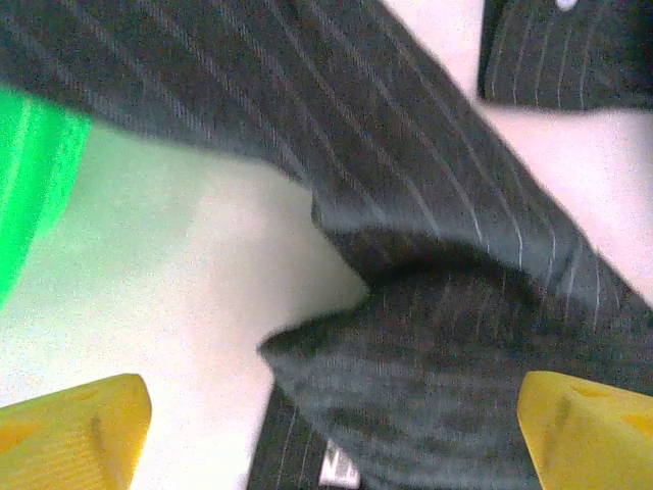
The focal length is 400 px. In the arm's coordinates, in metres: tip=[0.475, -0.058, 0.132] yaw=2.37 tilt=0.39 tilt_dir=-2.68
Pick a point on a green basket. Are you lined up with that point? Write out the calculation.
Green basket: pixel (44, 137)
Spot straight below the gripper: (311, 322)
Gap right in the picture ≈ -0.069 m
Gap up in the picture ≈ 0.062 m
Picture right, in the arm's axes = (cos(yaw), sin(yaw)) = (cos(2.37), sin(2.37)) = (-0.717, 0.697)
Picture up, in the arm's axes = (-sin(yaw), cos(yaw)) = (-0.697, -0.717)
Move = gap right * picture right + gap up * picture up = -0.069 * (-0.717, 0.697) + 0.062 * (-0.697, -0.717) = (0.006, -0.093) m
Goal = tip + move = (0.475, -0.058) + (0.006, -0.093) = (0.481, -0.151) m
Length of the move = sqrt(0.006^2 + (-0.093)^2) = 0.093 m
Lined up (within 0.02 m)? 0.093 >= 0.02, so no
